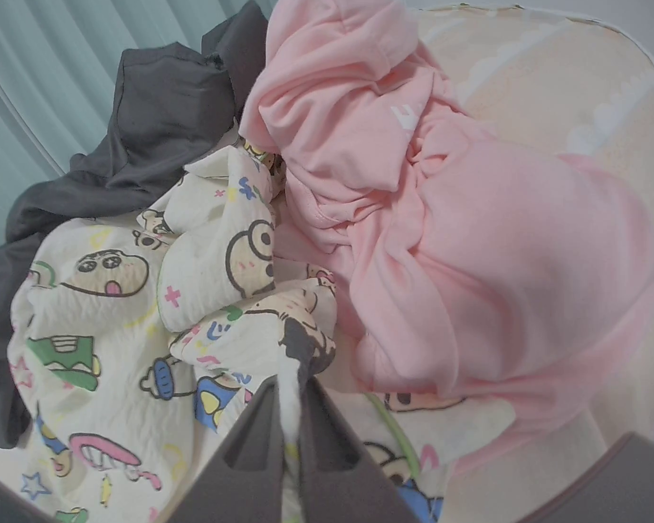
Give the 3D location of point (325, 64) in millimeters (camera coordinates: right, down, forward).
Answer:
(2, -88, 93)

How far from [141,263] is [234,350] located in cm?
7.2

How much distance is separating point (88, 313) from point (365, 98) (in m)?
0.17

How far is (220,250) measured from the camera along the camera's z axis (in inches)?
3.55

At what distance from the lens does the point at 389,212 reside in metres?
0.12

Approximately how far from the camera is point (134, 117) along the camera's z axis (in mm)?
131

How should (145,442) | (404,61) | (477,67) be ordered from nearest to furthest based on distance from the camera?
(145,442), (404,61), (477,67)

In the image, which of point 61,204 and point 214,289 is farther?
point 61,204

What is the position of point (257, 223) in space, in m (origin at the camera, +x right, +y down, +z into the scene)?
(-0.029, -0.016, 0.098)

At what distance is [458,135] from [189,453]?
200 mm

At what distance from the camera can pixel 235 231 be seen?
0.09 metres

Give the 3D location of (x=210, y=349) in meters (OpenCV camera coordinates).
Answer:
(-0.047, 0.037, 0.091)

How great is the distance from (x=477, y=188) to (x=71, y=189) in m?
0.27

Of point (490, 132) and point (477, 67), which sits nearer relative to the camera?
point (490, 132)

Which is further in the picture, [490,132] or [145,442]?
[490,132]

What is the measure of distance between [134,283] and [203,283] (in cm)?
4.5

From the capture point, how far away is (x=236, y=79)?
11.1 cm

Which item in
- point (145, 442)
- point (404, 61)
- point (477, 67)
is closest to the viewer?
point (145, 442)

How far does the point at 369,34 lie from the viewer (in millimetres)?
86

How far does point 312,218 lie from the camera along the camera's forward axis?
13.3 cm

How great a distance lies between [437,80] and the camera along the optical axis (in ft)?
0.38

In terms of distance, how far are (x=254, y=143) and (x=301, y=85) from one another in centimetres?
4.4

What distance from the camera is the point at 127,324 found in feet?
0.30
